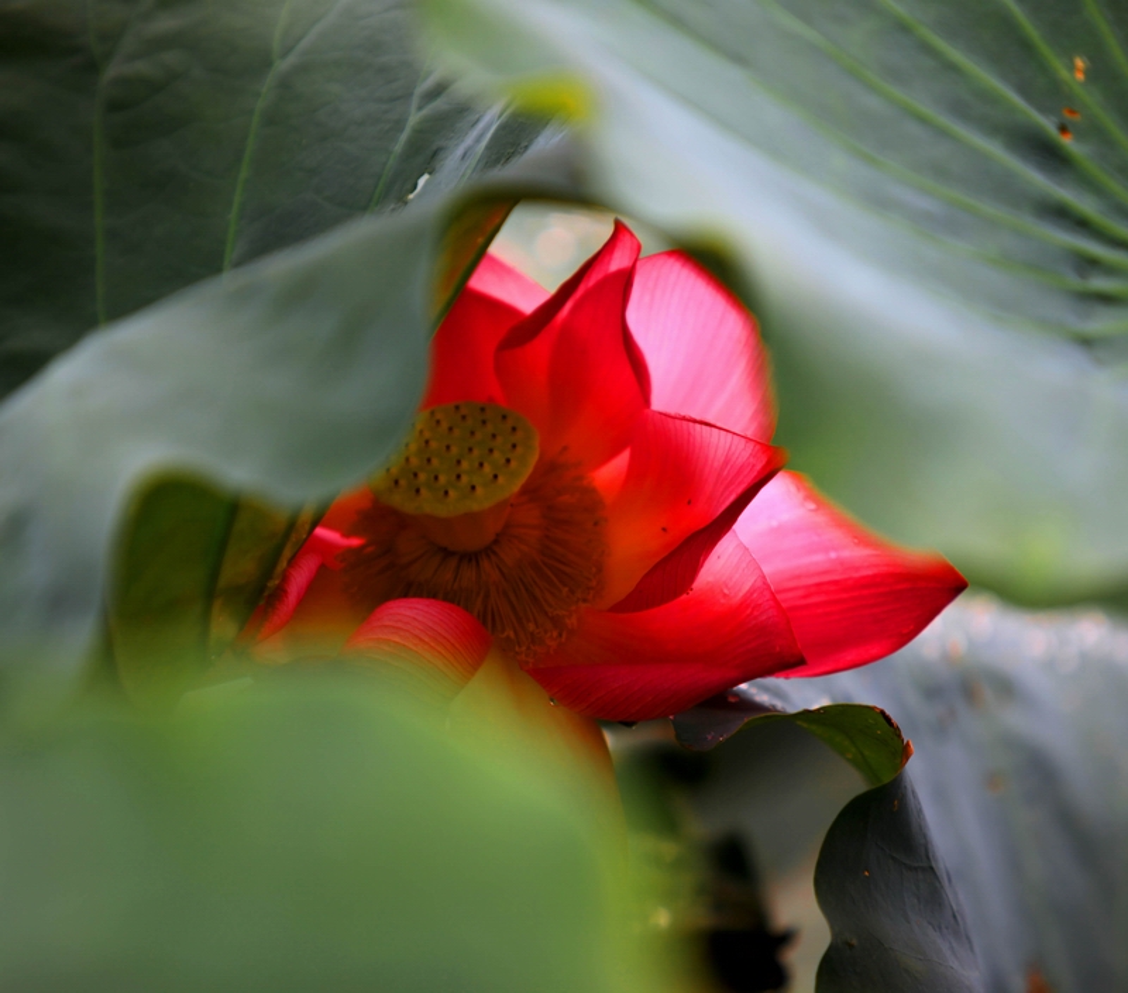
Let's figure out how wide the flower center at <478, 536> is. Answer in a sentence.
The flower center at <478, 536> is roughly 51 mm across.

